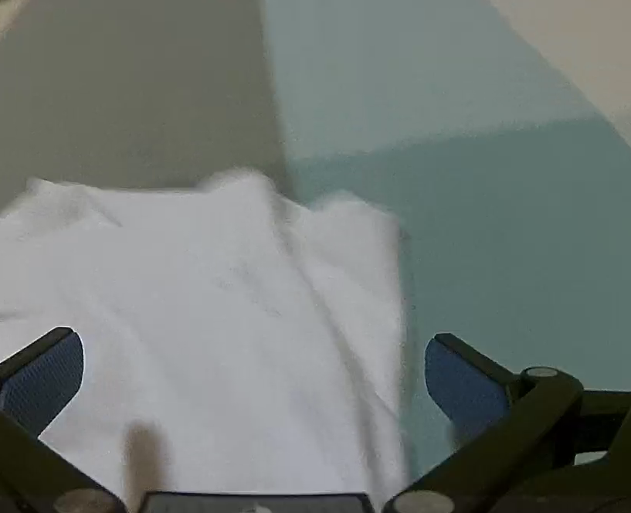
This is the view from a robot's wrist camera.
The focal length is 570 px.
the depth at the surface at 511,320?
18.9 cm.
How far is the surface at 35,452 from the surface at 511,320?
16.0 cm.
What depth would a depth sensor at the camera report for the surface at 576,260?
20.3 cm.
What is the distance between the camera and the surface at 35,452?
6.6 cm.
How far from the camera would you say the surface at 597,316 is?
18.6 cm.
